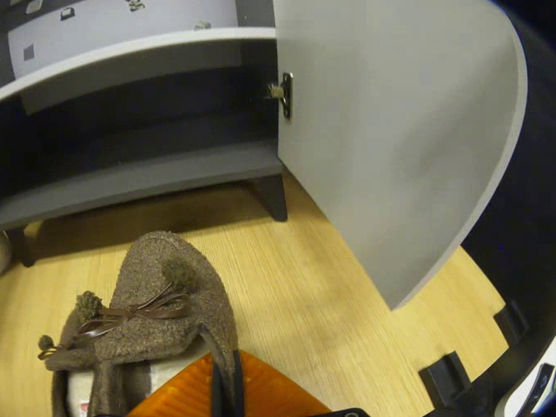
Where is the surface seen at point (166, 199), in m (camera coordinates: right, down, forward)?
(-0.223, -0.025, 0.497)

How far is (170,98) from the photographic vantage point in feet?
1.740

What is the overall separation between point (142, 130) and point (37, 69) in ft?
1.075

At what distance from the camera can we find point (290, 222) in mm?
472

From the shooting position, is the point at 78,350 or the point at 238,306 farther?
the point at 238,306

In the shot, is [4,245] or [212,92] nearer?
[4,245]

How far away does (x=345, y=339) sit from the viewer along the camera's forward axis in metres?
0.289

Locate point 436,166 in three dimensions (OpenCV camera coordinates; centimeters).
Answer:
(9.6, -3.0, 13.4)

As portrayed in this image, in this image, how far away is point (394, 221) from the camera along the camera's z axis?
18.2cm

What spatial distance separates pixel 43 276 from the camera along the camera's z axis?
297 mm

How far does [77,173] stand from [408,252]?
0.462m

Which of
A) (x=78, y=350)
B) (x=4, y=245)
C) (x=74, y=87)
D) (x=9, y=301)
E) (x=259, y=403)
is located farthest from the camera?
(x=74, y=87)

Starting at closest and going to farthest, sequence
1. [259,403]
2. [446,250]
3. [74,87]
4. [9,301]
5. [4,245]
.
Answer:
[259,403]
[446,250]
[9,301]
[4,245]
[74,87]

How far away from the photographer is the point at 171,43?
209mm

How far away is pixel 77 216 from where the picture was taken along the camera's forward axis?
42.9 centimetres

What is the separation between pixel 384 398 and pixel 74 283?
484 millimetres

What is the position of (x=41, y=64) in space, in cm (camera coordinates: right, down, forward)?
(-23.4, -19.2, 15.1)

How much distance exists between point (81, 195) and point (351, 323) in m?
0.420

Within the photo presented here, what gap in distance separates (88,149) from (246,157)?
1.074ft

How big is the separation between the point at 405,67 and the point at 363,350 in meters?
0.334

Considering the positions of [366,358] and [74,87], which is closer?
[366,358]

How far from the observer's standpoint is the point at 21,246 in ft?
0.927

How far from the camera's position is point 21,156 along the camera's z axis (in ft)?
1.092
